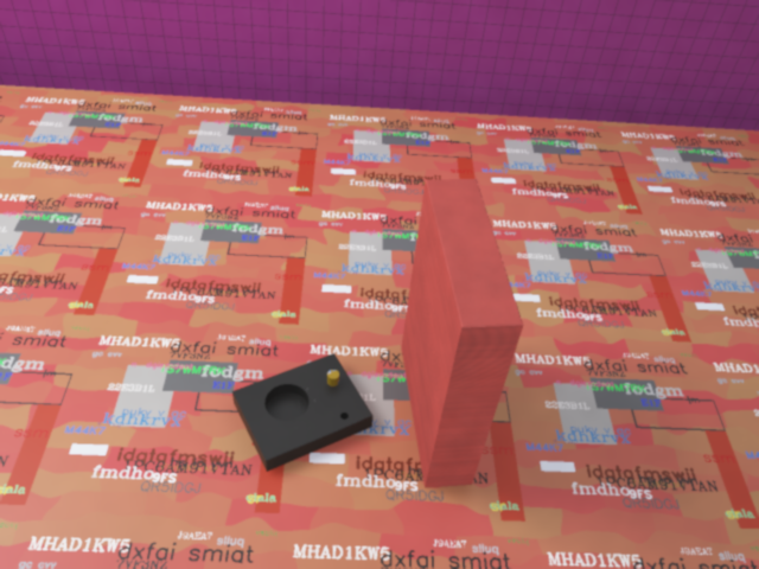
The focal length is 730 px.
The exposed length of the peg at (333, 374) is 1.0 centimetres.
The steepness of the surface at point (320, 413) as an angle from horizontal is 0°.
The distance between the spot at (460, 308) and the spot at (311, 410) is 19.9 centimetres.
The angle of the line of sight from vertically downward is 44°.
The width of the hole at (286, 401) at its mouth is 3.5 centimetres.
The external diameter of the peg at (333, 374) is 1.0 centimetres.
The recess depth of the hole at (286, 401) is 1.2 centimetres.
